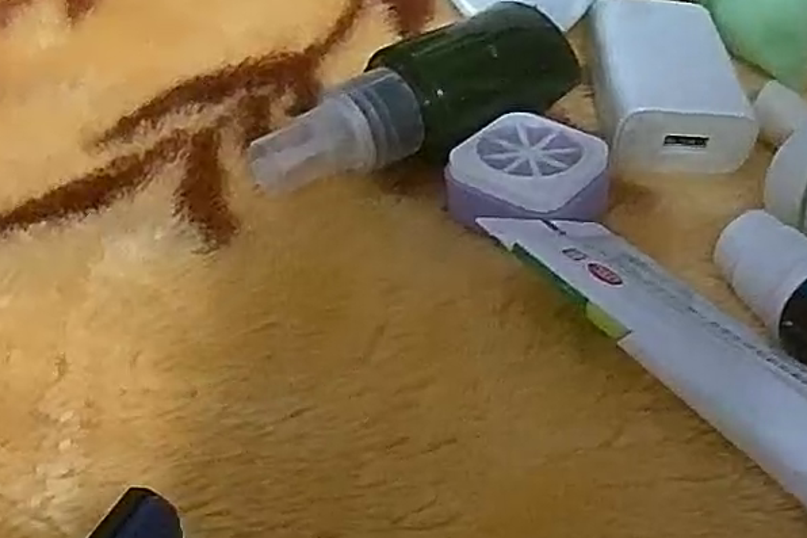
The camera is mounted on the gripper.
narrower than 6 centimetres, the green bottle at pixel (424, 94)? yep
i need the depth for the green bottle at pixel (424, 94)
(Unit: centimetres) approx. 19.5 centimetres
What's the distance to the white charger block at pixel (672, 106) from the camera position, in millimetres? approx. 214 millimetres
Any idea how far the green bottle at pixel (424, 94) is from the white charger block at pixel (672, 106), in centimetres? approx. 6.5 centimetres
